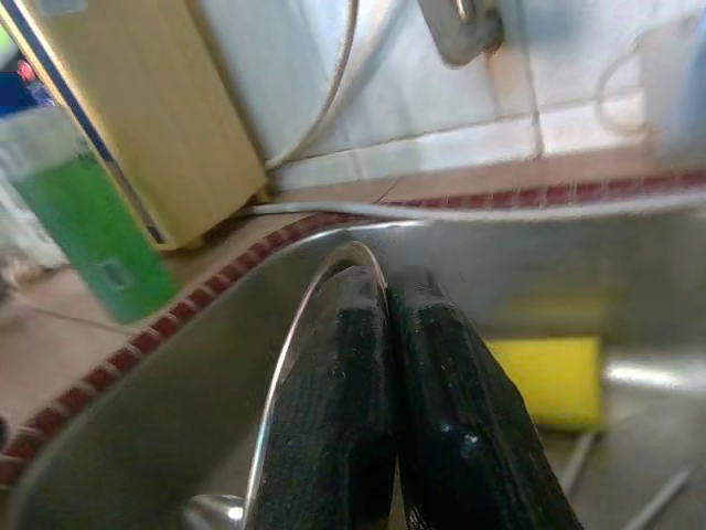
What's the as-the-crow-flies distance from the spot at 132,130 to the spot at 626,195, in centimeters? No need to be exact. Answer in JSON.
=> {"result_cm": 39}
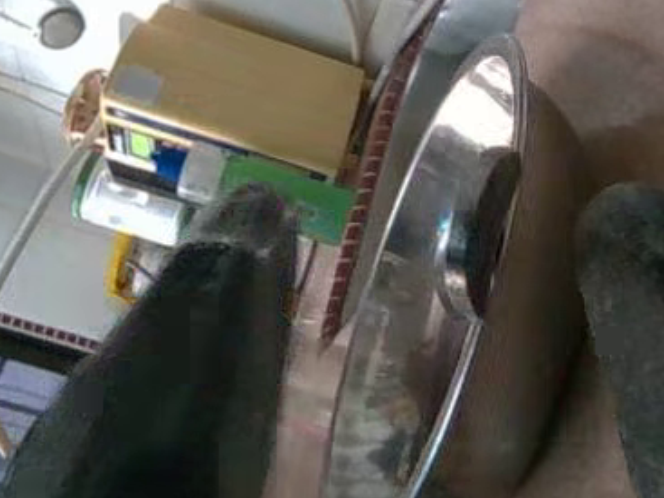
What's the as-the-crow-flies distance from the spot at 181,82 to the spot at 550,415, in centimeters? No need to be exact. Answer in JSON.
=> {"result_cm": 71}
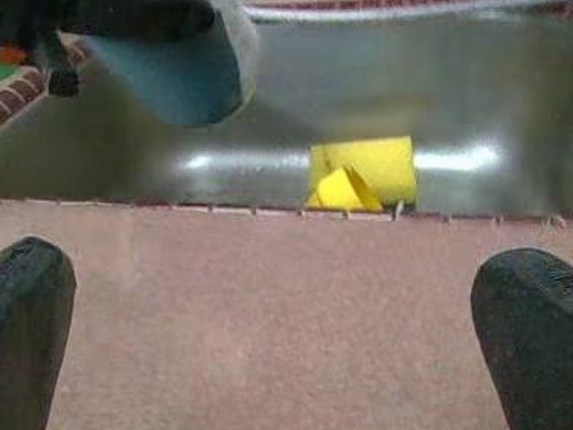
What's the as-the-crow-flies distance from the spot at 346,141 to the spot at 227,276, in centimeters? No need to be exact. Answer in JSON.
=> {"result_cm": 38}
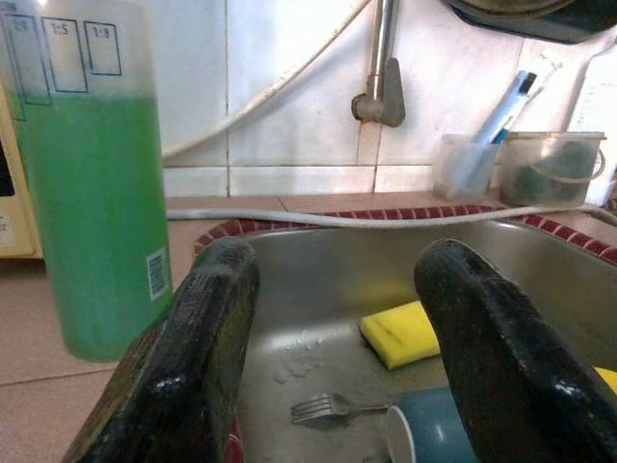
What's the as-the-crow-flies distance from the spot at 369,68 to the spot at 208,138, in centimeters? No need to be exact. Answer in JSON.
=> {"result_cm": 20}
